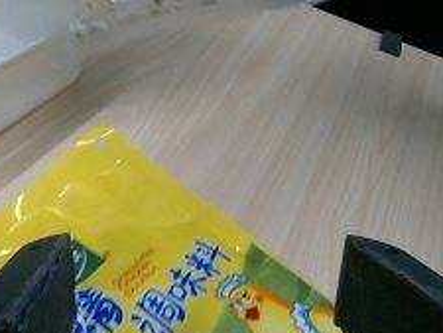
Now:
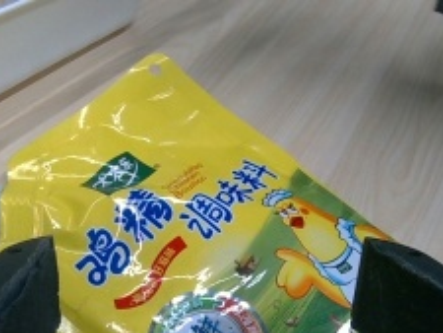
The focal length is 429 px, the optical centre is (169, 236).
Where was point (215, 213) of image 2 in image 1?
[168, 312]
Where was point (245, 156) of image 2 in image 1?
[197, 236]
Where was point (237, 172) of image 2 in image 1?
[190, 256]
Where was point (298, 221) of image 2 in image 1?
[253, 313]
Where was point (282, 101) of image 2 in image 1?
[235, 160]
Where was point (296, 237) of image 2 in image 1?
[251, 332]
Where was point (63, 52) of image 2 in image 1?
[5, 121]
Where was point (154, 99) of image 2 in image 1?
[102, 175]
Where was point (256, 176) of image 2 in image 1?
[210, 260]
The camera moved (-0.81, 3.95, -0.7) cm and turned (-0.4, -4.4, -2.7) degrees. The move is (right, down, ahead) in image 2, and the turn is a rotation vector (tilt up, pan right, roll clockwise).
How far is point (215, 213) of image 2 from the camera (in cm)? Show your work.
In image 1: (168, 312)
Lens distortion: small
With the camera's turn undone = (168, 312) rotated by (0.4, 4.4, 2.7) degrees = (197, 310)
Shift in y = 310 - 213 = 97 px
Pixels from centre = 310 - 236 = 74 px
Depth = (focal length * move down - pixels from centre * move ahead) / shift = (429 * 3.95 - 74 * (-0.7)) / 97 = (1694.55 - (-51.8)) / 97 = 1746.35 / 97 = 18.0 cm
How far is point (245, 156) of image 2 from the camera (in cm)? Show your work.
In image 1: (197, 236)
Lens distortion: small
With the camera's turn undone = (197, 236) rotated by (0.4, 4.4, 2.7) degrees = (230, 235)
Shift in y = 235 - 156 = 79 px
Pixels from centre = 235 - 236 = -1 px
Depth = (focal length * move down - pixels from centre * move ahead) / shift = (429 * 3.95 - (-1) * (-0.7)) / 79 = (1694.55 - 0.7) / 79 = 1693.85 / 79 = 21.4 cm
